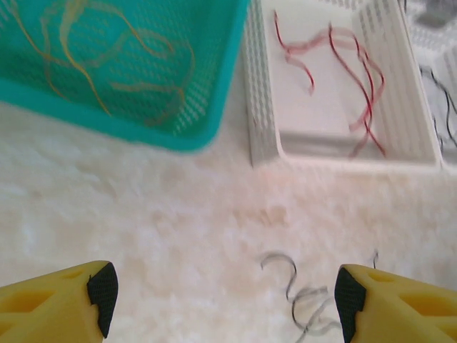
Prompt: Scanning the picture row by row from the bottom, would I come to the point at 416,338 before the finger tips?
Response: yes

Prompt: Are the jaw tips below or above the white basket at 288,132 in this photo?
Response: below

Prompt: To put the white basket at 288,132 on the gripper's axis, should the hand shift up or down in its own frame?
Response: down

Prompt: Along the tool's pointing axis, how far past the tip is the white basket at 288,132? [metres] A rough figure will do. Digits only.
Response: 0.32

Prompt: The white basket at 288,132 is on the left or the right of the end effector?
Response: right

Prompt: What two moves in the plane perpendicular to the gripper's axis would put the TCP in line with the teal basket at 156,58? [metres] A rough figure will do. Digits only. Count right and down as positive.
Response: (-0.09, -0.05)

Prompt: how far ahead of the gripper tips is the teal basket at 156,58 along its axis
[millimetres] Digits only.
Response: 316

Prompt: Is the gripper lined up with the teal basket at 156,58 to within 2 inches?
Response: no

